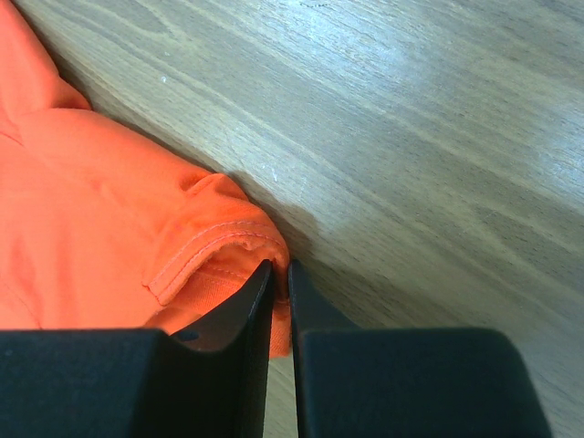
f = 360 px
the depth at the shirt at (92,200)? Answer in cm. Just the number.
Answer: 18.8
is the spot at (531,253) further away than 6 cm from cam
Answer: yes
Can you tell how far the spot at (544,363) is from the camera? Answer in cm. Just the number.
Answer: 11.6
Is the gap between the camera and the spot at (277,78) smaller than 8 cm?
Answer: no
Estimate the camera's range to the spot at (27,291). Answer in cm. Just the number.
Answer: 23.8
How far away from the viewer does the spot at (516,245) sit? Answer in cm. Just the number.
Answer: 11.2
